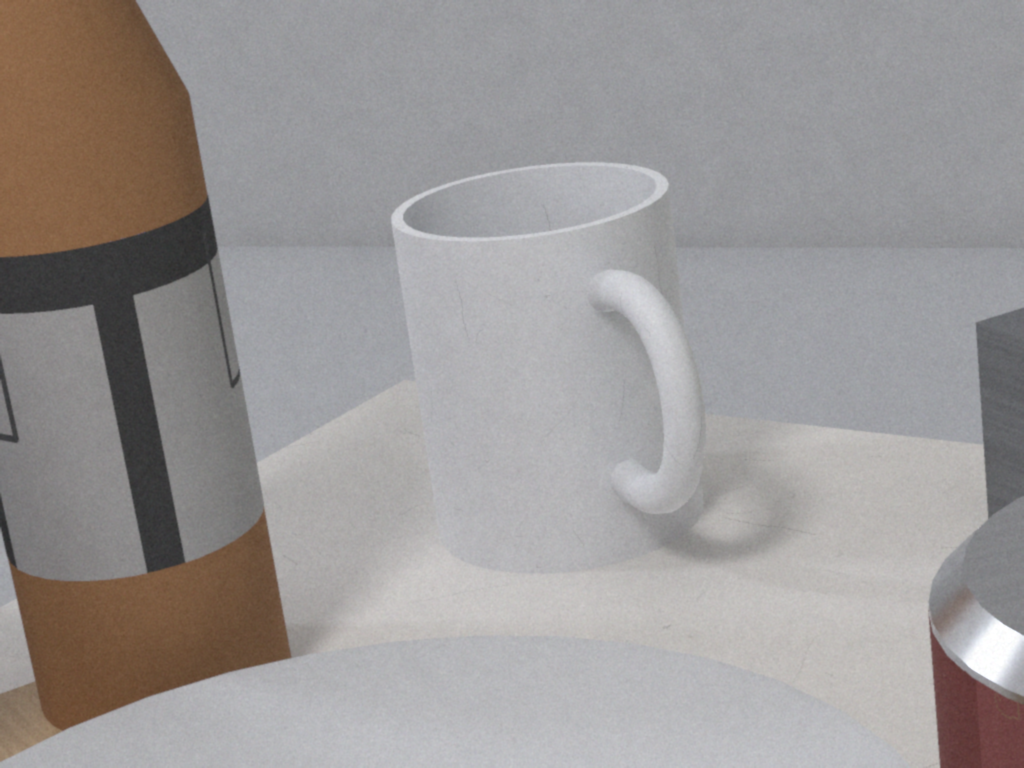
(1) Estimate depth: point (549, 765). (in cm) A rough figure will do.
Solution: 45
(2) Let me know the depth of point (14, 186). (in cm) A rough figure will do.
Solution: 46
(3) Compare the depth of point (951, 41) and point (920, 635). Which is farther?
Solution: point (951, 41)
